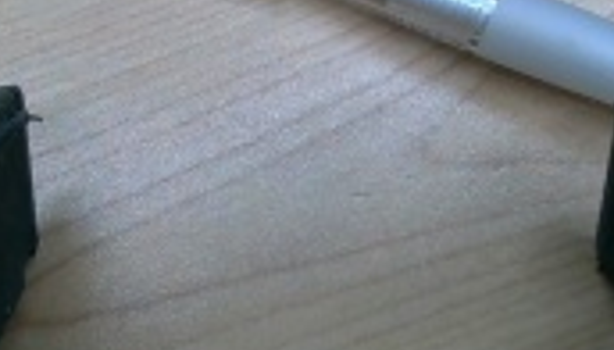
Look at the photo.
depth from camera for the point at 233,319
Give it in centimetres. Roughly is fine.
10
I want to know how far the point at 283,241 is from the camera. Give it in centimetres. Roughly is fine.
11
The point at 430,223 is how far from the camera? Give it in centimetres. Roughly is fine.
11
depth of the point at 394,241
Give it in centimetres. Roughly is fine.
11
What depth does the camera see the point at 194,248 at? Give it in centimetres. Roughly is fine.
11
